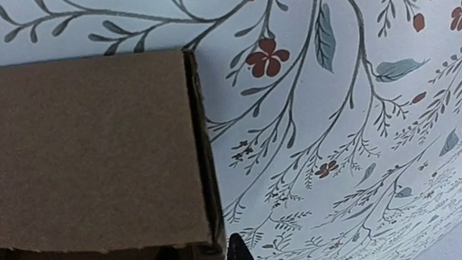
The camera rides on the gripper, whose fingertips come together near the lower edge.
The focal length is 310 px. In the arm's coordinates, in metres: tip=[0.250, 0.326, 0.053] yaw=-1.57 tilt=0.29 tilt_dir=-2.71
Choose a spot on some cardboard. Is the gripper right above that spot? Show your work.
Cardboard: at (54, 172)
Spot straight below the gripper: (187, 149)
Error right in the picture: about -0.030 m
Error up in the picture: about 0.050 m (measured in the arm's xy plane; from this camera angle, the point appears below the landing spot)
Picture right, in the arm's axes = (cos(yaw), sin(yaw)) = (cos(-1.57), sin(-1.57)) = (0.001, -1.000)
Picture up, in the arm's axes = (-sin(yaw), cos(yaw)) = (1.000, 0.001)
Move = error right * picture right + error up * picture up = -0.030 * (0.001, -1.000) + 0.050 * (1.000, 0.001) = (0.050, 0.030) m
Target = tip + move = (0.250, 0.326) + (0.050, 0.030) = (0.300, 0.356) m
Length of the move = sqrt(0.050^2 + 0.030^2) = 0.058 m
Lined up (within 0.02 m)? 0.058 >= 0.02, so no
